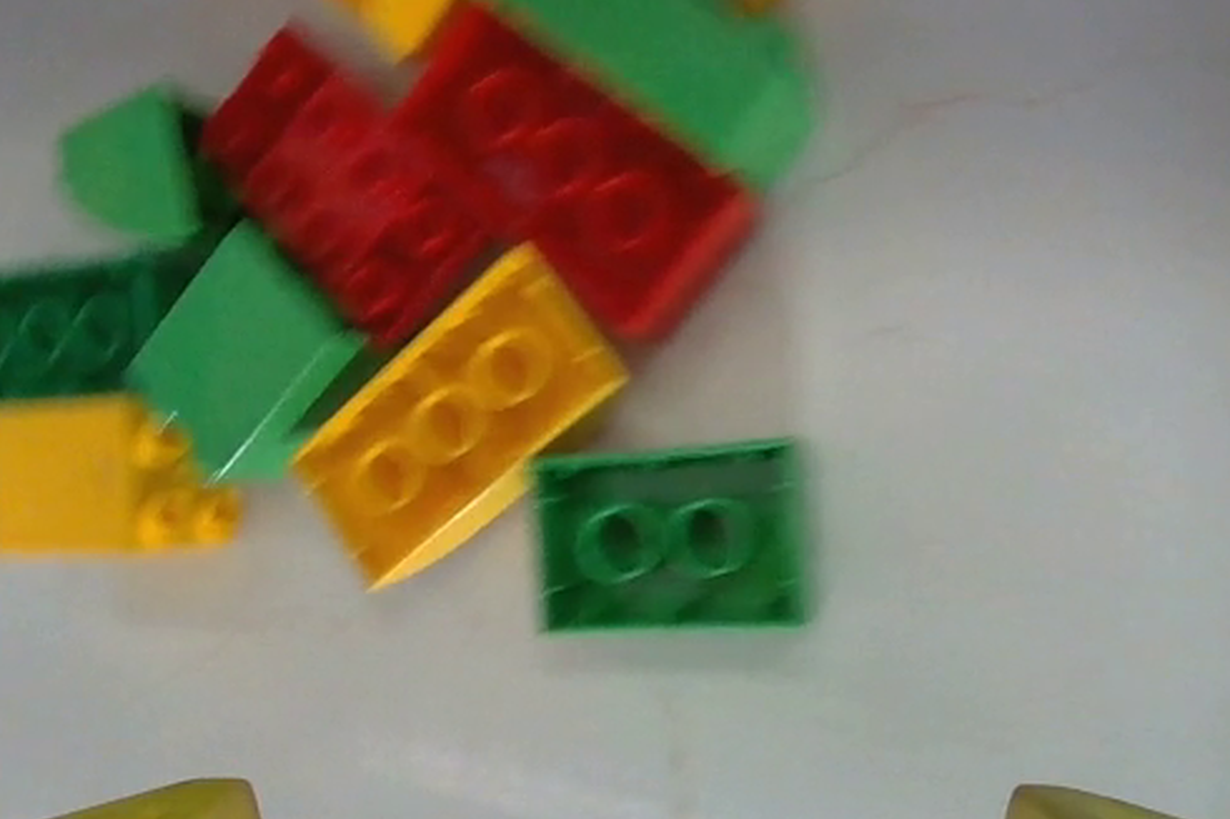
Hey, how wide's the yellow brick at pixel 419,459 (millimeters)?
35 millimetres
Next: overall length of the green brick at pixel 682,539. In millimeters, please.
46 millimetres
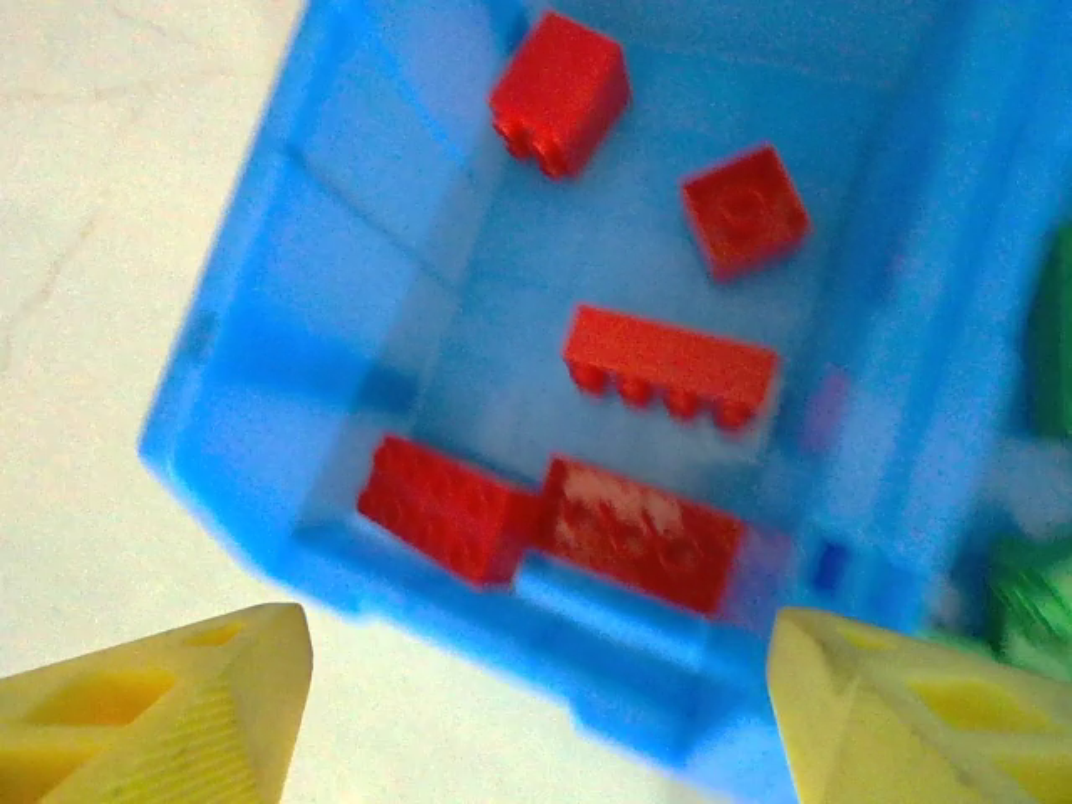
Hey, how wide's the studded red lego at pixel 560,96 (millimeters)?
41 millimetres
